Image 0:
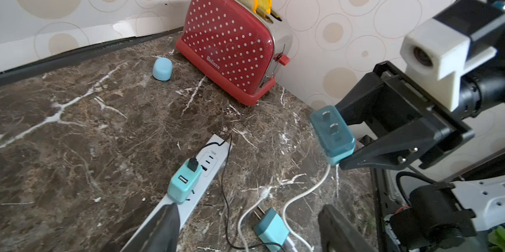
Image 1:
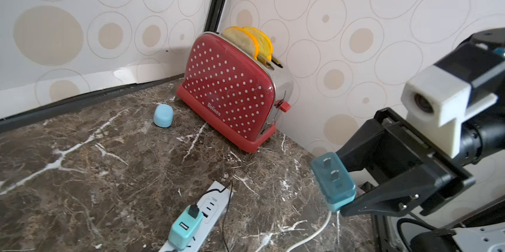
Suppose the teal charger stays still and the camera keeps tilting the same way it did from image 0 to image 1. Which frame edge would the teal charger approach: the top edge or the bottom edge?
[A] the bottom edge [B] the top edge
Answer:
A
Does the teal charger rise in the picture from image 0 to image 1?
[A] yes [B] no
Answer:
B
